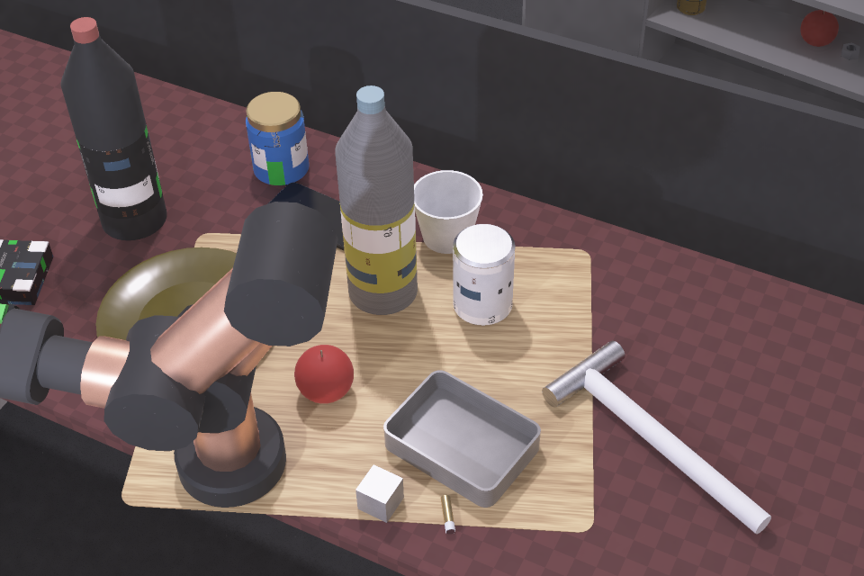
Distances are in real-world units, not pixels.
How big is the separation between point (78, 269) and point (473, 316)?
521mm

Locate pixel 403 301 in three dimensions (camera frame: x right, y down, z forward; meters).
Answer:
(-0.035, 0.017, 1.543)

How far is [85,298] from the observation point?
1.576 m

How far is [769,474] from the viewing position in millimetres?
1377

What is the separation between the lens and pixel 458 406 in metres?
1.444

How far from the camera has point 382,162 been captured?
1374 millimetres

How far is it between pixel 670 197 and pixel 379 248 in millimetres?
514

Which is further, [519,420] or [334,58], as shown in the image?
[334,58]

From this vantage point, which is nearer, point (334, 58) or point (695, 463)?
point (695, 463)

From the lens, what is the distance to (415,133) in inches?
75.64

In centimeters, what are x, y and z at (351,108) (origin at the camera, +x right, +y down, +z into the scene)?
(-12.6, -28.2, 194.9)

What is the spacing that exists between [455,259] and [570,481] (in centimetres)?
29.5

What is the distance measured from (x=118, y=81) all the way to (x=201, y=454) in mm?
466

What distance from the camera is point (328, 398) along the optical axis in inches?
55.99

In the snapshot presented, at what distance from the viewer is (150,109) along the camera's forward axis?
6.016 feet

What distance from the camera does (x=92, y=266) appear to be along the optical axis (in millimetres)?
1614

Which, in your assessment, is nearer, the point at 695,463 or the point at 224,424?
the point at 224,424
